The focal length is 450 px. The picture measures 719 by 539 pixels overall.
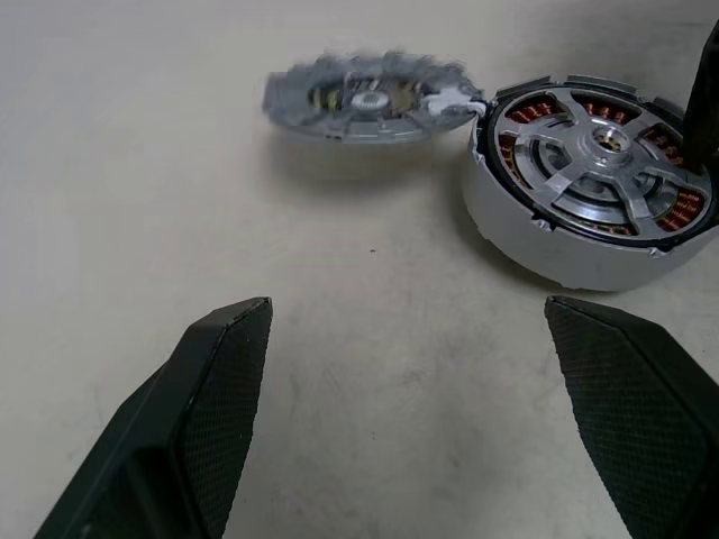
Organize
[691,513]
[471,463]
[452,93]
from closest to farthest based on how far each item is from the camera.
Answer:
[691,513] < [471,463] < [452,93]

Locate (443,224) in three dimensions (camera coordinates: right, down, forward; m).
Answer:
(0.036, -0.020, 0.190)

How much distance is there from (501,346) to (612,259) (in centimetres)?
4.7

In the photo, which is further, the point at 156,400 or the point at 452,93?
the point at 452,93

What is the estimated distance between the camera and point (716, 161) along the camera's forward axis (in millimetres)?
155

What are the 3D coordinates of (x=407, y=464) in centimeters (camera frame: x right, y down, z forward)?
(1.5, 6.1, 13.9)

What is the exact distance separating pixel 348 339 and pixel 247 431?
82 millimetres

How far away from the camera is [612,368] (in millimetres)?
76

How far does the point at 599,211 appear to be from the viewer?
0.490 ft

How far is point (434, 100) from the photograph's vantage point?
0.17m

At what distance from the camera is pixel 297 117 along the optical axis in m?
0.17

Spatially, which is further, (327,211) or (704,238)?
(327,211)

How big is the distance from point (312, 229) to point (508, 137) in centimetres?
8.7

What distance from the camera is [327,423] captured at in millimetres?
148

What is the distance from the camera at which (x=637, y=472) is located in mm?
70

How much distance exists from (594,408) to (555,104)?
13.9 centimetres

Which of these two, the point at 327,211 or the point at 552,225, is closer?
the point at 552,225

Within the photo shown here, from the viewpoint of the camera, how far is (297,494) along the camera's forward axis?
13.6cm

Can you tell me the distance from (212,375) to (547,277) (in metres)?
0.13

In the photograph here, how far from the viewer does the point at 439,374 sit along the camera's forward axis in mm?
154

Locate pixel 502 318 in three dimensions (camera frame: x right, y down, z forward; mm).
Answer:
(53, 17, 163)

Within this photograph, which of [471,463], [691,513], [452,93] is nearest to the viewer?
[691,513]
